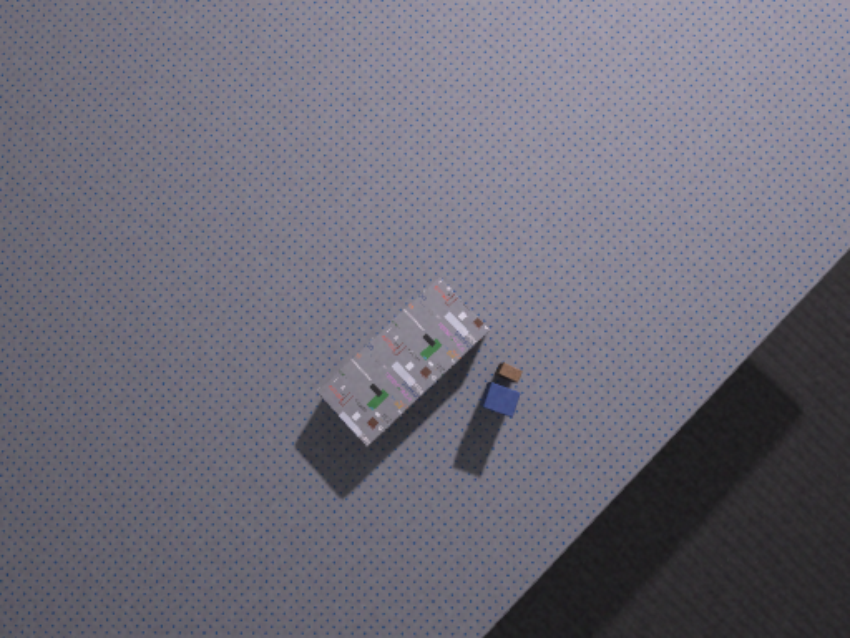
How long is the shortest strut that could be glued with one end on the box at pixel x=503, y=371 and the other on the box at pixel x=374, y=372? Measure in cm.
3.0 centimetres.

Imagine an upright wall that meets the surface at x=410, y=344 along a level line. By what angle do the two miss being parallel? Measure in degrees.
90°.

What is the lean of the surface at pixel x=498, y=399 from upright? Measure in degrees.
89°.

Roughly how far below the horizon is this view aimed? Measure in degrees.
84°.

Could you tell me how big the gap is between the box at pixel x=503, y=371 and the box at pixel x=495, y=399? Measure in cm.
0.8 centimetres.

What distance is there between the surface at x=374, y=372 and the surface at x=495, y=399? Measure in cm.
11.5 centimetres.

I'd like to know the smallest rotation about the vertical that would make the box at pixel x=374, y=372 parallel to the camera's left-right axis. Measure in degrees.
43°.

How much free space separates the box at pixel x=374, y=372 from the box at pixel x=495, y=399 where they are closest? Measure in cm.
3.6 centimetres.

